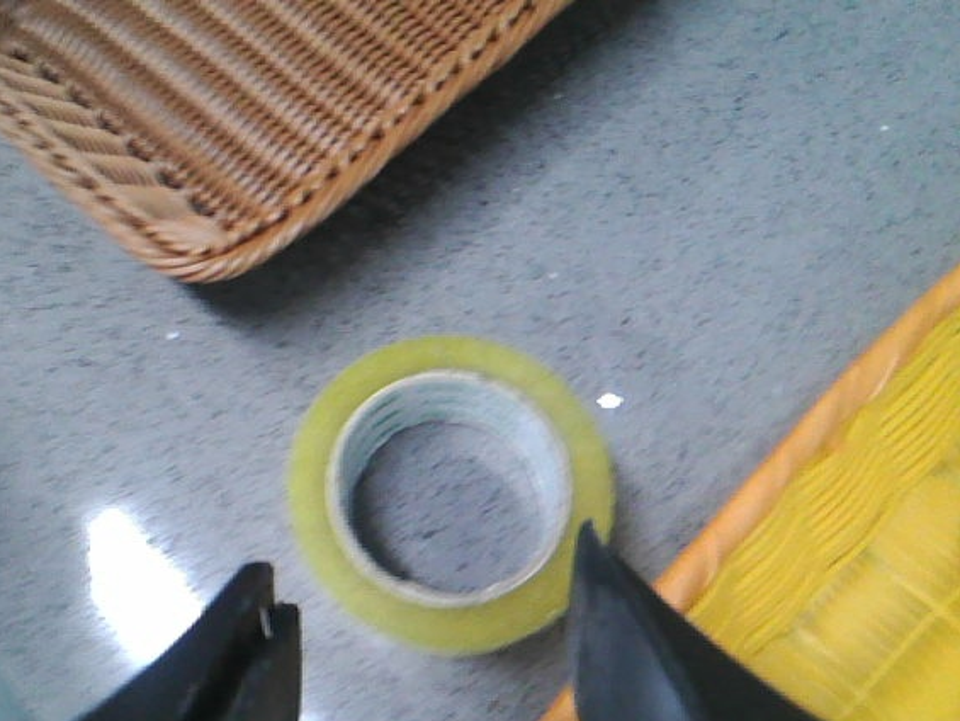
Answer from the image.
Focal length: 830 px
[request] Which direction of camera yaw, left or right, would take the yellow basket at (823,577) farther from the middle of the image?
[reply] left
[request] If the hand sits mid-frame, which side of it, left or right, has less room to spare because of the yellow basket at (823,577)?
[reply] right
